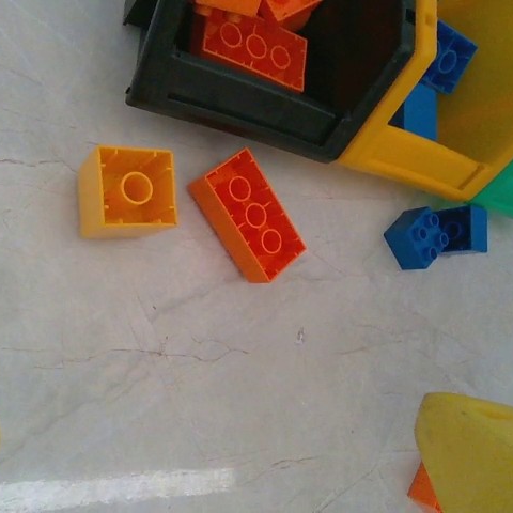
<question>To carry the yellow-orange square brick seen at column 128, row 191 over to the orange six-stud brick seen at column 248, row 214, should the arm head toward the right side of the frame?</question>
<answer>yes</answer>
<question>Pushing the yellow-orange square brick seen at column 128, row 191 from its left side in the image, would it travel toward the middle or the edge of the photo?</question>
<answer>the middle</answer>
